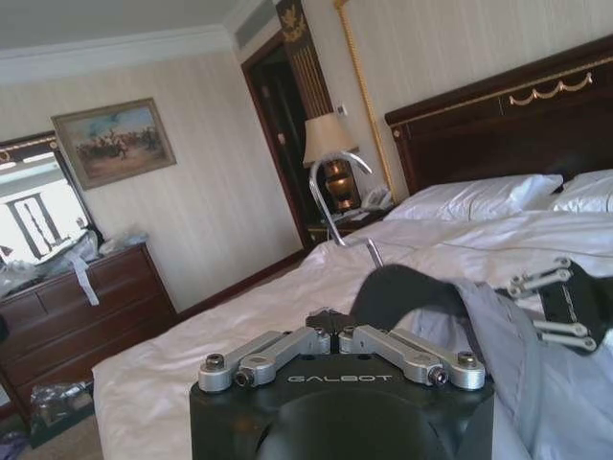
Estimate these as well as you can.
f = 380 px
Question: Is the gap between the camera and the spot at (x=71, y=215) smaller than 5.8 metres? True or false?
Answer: true

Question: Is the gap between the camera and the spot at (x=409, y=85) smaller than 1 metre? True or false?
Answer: false

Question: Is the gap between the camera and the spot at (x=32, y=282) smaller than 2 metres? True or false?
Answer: false

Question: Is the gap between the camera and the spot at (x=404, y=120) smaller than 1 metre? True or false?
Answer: false

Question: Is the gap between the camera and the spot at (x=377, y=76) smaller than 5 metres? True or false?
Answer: true

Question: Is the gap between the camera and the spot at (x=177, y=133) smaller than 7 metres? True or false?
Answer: true

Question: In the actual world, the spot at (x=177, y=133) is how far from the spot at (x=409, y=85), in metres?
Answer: about 2.20 metres

